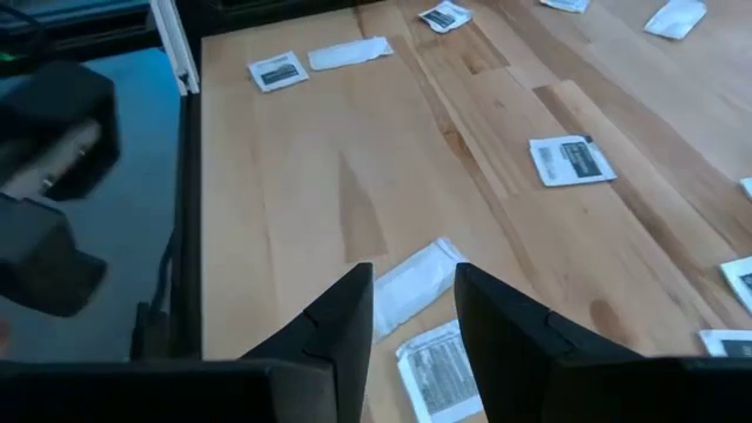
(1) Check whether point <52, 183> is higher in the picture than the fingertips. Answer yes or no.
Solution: Yes.
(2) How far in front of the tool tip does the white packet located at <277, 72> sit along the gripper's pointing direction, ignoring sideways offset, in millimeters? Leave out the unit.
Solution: 329
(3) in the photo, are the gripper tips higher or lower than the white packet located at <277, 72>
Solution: Lower.
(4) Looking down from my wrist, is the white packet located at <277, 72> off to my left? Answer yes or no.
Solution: Yes.
